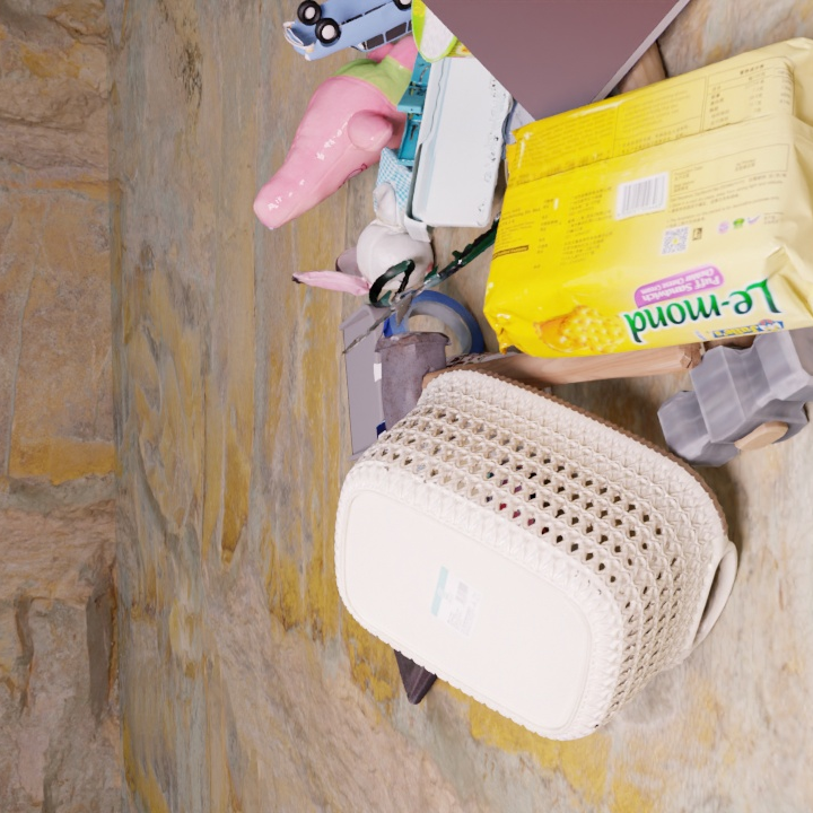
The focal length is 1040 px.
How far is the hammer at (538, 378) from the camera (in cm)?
73.5
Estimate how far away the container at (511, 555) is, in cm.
67.2
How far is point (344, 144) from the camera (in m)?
1.00
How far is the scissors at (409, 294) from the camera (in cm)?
91.2
